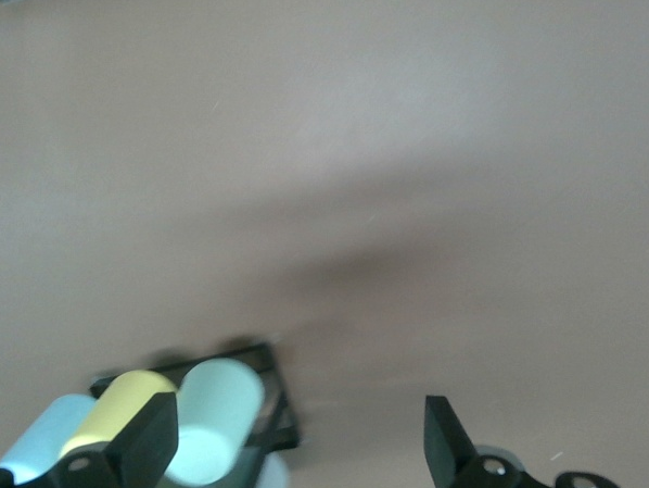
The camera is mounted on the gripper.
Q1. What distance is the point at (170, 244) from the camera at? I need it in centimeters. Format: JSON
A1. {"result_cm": 45.5}

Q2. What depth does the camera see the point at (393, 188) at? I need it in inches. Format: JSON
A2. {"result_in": 16.5}

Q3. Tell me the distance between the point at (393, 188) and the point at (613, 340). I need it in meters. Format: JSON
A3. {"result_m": 0.283}

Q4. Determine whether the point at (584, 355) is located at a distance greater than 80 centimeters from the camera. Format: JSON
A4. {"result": false}

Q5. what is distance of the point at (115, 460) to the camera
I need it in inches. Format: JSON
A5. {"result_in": 4.5}

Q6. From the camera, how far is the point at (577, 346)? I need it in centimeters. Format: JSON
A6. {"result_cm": 43.4}

